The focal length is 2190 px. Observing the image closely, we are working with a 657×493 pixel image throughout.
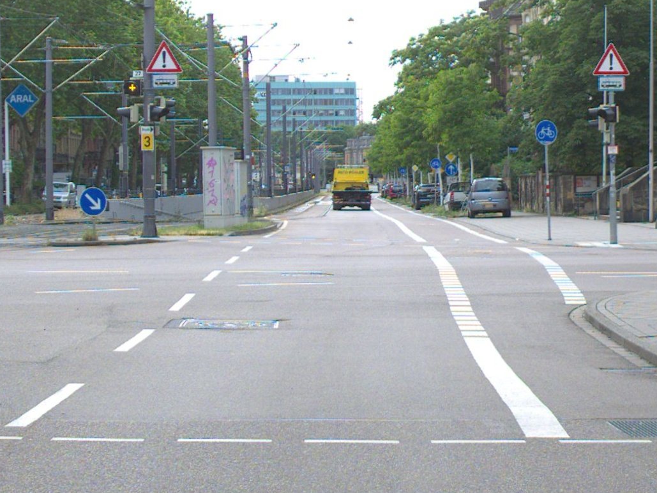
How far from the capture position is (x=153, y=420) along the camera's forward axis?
13.5 meters

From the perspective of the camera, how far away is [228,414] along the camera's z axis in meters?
13.9

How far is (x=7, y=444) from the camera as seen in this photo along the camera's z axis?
1201 cm

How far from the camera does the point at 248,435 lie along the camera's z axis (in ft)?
41.6

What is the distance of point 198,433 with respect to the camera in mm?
12714

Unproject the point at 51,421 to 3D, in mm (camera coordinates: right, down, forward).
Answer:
(-1688, 1057, 13412)

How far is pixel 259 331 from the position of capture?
860 inches

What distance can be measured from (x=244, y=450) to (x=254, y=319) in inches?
454

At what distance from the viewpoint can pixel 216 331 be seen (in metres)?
21.7

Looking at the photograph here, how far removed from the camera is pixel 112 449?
11.9m

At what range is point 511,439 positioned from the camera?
41.5 ft

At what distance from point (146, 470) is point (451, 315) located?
532 inches

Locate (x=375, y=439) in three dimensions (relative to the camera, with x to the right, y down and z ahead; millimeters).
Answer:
(264, 1089, 12475)

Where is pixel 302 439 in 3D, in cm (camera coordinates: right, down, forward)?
(-15, 108, 1241)

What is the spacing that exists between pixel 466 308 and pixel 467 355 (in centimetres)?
599
